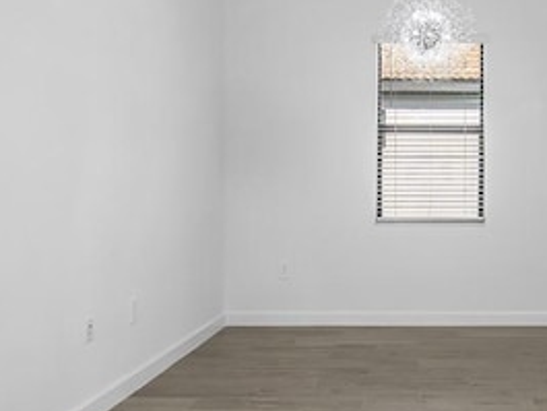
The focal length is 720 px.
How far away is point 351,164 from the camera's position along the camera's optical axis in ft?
18.7

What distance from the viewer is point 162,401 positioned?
155 inches

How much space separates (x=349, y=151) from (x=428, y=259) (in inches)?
41.5

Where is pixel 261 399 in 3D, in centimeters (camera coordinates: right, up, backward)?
(-5, -100, -387)

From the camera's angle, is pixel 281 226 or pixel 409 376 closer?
pixel 409 376

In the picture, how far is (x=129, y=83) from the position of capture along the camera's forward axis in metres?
4.05

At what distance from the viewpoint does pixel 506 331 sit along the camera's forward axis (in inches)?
208

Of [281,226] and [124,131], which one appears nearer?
[124,131]

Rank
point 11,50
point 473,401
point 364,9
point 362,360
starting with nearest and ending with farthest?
point 11,50
point 473,401
point 362,360
point 364,9

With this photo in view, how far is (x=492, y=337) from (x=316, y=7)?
2.89m

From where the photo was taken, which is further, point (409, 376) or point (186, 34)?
point (186, 34)

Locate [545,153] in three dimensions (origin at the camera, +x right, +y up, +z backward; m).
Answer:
(2.14, 0.41, -5.39)

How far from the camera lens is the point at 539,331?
5.24m

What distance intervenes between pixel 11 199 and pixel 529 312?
395cm

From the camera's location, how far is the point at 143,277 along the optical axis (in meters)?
4.27

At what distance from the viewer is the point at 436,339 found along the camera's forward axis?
508 cm

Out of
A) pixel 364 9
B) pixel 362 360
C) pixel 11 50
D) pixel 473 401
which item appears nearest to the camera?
pixel 11 50

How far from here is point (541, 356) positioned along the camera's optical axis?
448 cm

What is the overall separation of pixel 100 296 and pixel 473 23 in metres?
3.44

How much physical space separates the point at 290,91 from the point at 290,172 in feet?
2.09

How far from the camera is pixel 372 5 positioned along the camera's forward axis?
5.61 meters

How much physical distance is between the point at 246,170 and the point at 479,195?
1860 millimetres

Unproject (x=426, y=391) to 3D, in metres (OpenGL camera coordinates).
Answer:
(0.82, -1.00, -3.84)
